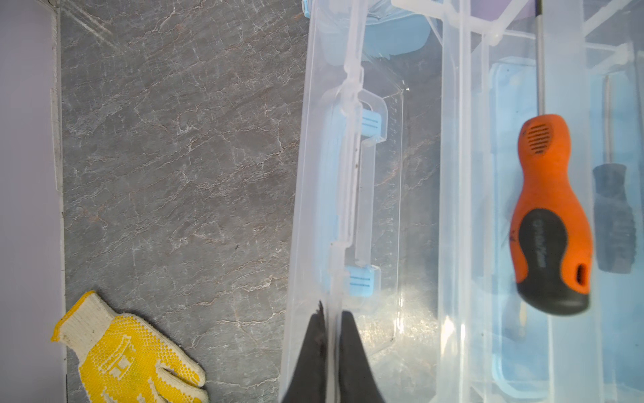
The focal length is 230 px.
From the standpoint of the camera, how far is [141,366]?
298 millimetres

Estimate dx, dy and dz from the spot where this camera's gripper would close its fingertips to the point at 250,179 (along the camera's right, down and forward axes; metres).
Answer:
(-0.102, -0.076, 0.221)

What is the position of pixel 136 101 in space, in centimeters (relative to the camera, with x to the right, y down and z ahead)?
(-29.3, -14.3, 35.2)

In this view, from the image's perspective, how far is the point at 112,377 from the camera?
30.2 centimetres

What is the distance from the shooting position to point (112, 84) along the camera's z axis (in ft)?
1.184

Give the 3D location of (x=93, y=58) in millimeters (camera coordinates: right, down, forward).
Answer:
(-379, -216, 370)

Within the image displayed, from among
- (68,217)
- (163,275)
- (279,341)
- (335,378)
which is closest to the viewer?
(335,378)

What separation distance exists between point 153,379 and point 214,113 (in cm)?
34.7

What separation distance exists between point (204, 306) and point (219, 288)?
0.030 metres

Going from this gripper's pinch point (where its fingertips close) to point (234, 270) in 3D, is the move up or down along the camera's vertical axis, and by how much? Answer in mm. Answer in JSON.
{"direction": "down", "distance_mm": 40}

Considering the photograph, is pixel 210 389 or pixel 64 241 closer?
pixel 210 389

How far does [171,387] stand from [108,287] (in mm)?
163

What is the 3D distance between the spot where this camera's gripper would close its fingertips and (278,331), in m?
0.231

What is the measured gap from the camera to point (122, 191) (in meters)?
0.339

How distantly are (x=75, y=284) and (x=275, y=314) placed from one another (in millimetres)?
307

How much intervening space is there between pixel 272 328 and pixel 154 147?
302mm

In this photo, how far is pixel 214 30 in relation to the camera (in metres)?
0.349

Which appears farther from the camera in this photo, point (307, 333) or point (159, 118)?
point (159, 118)

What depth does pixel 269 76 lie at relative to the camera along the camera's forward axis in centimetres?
32.9

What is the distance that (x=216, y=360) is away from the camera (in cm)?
29.6

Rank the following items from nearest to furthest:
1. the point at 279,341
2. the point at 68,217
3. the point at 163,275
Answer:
the point at 279,341 → the point at 163,275 → the point at 68,217

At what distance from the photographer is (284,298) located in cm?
29.3

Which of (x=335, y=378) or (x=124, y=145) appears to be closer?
(x=335, y=378)

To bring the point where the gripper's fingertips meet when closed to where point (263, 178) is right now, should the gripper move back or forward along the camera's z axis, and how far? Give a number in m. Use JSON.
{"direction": "forward", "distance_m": 0.219}

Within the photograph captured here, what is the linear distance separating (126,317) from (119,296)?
0.035m

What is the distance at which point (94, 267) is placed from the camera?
332 millimetres

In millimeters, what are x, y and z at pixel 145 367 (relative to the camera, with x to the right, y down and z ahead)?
(-234, 209, 296)
